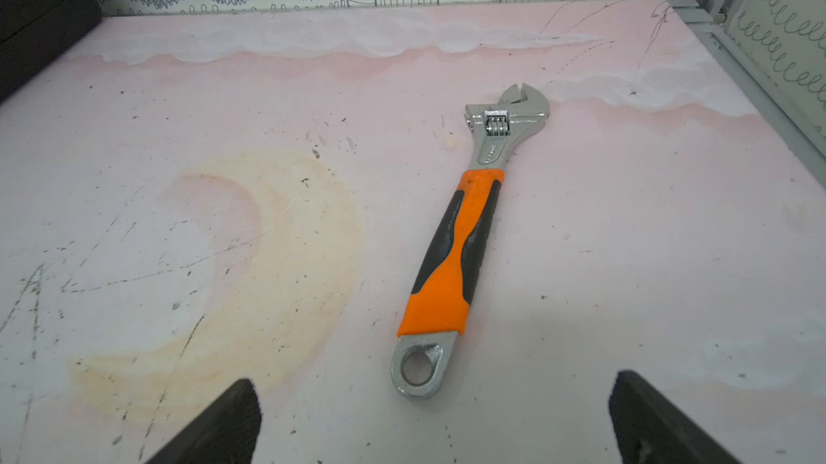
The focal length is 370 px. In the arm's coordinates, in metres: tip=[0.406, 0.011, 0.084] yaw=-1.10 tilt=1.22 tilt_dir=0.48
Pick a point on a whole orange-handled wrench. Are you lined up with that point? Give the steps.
Whole orange-handled wrench: at (455, 253)
Going straight down, the gripper lands at: (434, 450)
Offset right in the picture ≈ 0.010 m
Offset up in the picture ≈ 0.072 m
Picture right, in the arm's axes = (cos(yaw), sin(yaw)) = (cos(-1.10), sin(-1.10)) = (0.454, -0.891)
Picture up, in the arm's axes = (-sin(yaw), cos(yaw)) = (0.891, 0.454)
Move = offset right * picture right + offset up * picture up = 0.010 * (0.454, -0.891) + 0.072 * (0.891, 0.454) = (0.069, 0.024) m
New position = tip + move = (0.406, 0.011) + (0.069, 0.024) = (0.475, 0.035) m
Distance to move = sqrt(0.069^2 + 0.024^2) = 0.073 m
Lined up (within 0.02 m)? 0.073 >= 0.02, so no
